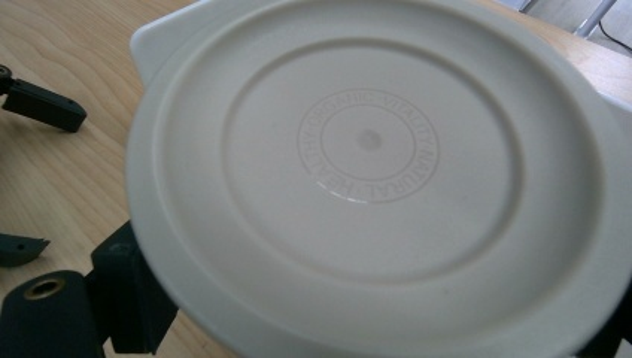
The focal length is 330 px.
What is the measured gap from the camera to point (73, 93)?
0.26 m

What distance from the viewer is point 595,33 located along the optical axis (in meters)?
1.40

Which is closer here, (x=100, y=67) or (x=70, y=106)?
(x=70, y=106)

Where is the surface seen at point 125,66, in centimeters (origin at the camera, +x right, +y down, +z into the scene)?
(-16.2, -9.6, 27.5)

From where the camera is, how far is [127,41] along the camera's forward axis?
294 mm

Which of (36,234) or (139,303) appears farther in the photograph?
(36,234)

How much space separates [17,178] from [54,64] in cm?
11.7

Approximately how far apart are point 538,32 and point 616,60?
0.07 metres

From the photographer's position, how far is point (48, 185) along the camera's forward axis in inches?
8.22

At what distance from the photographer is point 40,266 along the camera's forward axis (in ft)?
0.59

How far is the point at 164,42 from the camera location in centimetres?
16.2

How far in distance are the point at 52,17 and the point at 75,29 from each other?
0.108 ft

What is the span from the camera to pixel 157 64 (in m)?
0.16

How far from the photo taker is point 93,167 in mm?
218

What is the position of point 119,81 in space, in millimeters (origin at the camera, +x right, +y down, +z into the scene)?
(-161, -80, 265)

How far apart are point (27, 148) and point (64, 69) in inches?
3.35

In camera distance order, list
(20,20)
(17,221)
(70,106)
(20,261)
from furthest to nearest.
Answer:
(20,20)
(70,106)
(17,221)
(20,261)

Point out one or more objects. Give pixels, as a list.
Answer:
- round white lid (365,172)
